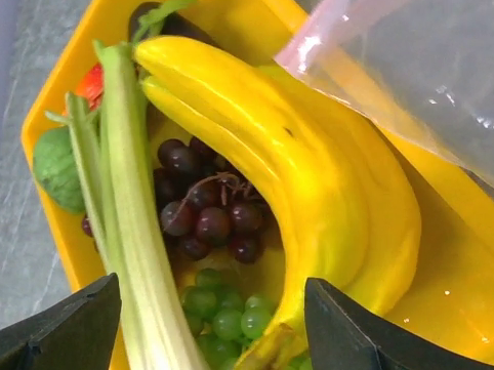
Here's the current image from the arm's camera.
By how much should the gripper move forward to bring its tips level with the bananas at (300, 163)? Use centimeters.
7.0 cm or so.
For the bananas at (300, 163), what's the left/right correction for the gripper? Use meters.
About 0.037 m right.
